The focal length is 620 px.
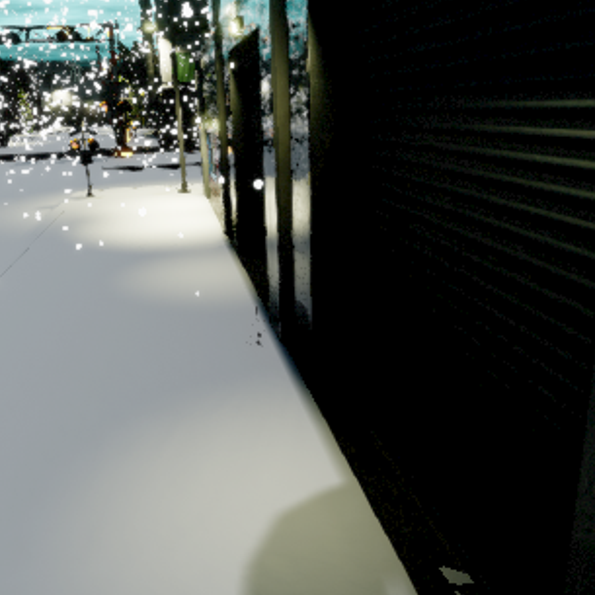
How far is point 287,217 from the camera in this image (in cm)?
824

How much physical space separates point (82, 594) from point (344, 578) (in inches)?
71.7

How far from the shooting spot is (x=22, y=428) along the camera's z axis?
652 centimetres

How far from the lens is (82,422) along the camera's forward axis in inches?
260

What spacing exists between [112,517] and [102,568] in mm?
611

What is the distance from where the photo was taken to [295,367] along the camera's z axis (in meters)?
7.95

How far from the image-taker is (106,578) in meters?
4.38

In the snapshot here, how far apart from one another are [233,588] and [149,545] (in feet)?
2.68

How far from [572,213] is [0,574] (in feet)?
14.6

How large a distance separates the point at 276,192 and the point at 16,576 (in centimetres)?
535

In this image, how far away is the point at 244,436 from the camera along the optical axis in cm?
631

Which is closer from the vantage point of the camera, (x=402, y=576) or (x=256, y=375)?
(x=402, y=576)

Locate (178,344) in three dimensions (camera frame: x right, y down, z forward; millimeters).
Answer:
(-1723, 682, 8825)

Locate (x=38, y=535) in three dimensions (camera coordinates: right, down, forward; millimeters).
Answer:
(-2073, 1897, 4839)

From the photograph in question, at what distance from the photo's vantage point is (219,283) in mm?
11835

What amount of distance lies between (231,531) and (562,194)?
3.43m

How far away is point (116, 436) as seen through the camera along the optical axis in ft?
20.7

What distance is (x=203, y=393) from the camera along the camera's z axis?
728 cm

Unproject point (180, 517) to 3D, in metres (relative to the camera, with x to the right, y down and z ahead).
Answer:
(-0.97, 1.81, 5.03)
